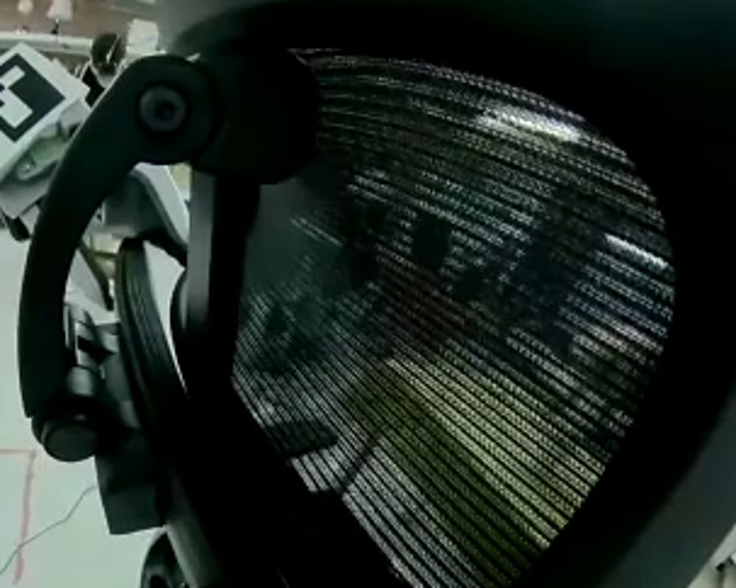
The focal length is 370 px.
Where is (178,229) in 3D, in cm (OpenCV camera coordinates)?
(-15.1, -6.0, 28.7)

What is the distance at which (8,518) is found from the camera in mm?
666

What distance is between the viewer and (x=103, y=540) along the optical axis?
2.584 feet

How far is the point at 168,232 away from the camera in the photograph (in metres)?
0.286

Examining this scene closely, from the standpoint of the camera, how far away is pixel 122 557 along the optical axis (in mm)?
772

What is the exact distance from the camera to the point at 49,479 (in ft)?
2.848

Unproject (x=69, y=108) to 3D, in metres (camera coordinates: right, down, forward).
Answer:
(-0.185, -0.141, 0.201)

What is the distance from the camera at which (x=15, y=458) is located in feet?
2.846

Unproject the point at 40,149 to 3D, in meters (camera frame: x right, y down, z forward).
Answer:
(-0.207, -0.116, 0.195)

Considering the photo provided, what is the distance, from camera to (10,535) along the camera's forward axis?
62.6 cm

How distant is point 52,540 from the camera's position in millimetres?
692

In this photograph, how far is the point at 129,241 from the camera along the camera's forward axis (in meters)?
0.288
